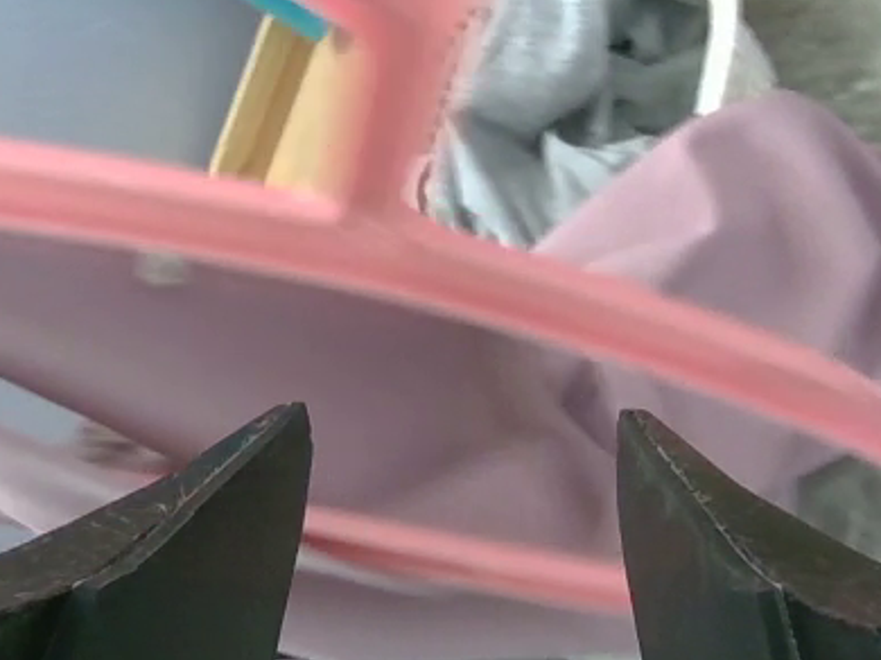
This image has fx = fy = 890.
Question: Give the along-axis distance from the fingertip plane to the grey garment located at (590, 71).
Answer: 0.266 m

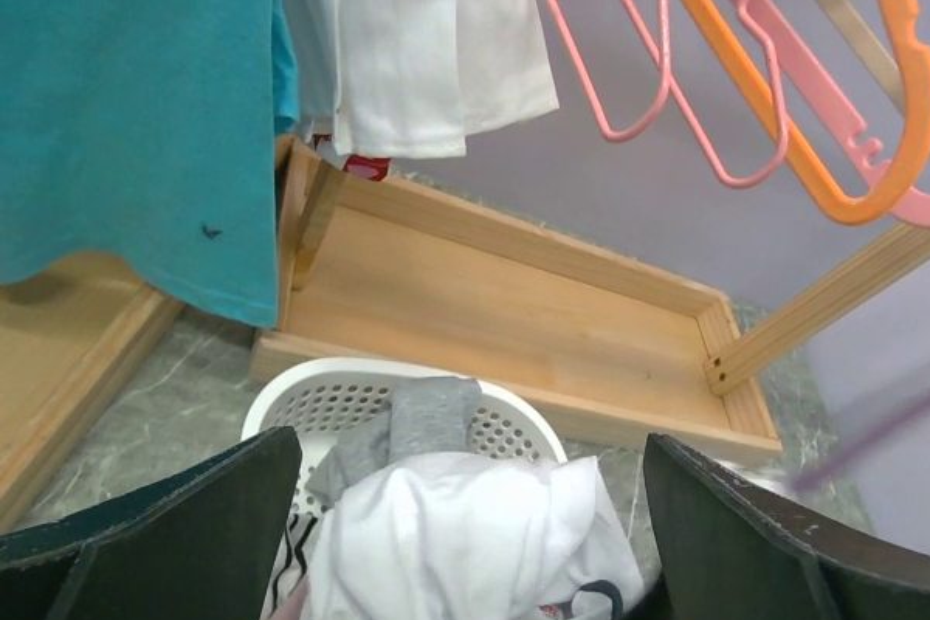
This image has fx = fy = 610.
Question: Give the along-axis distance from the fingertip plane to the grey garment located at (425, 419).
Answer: 0.146 m

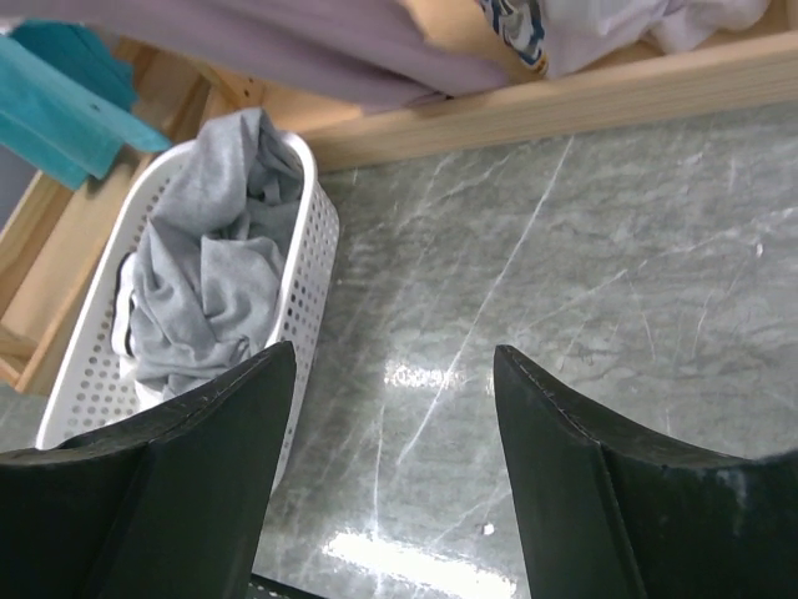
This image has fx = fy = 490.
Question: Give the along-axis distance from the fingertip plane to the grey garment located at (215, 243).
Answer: 0.192 m

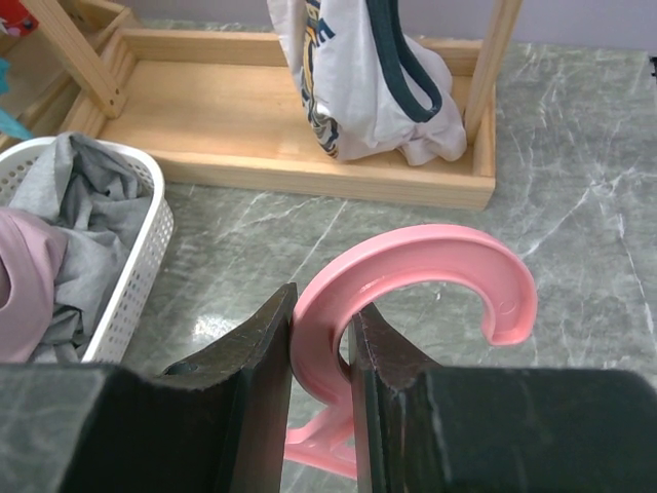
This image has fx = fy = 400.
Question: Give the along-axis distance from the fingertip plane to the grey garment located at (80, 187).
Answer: 0.258 m

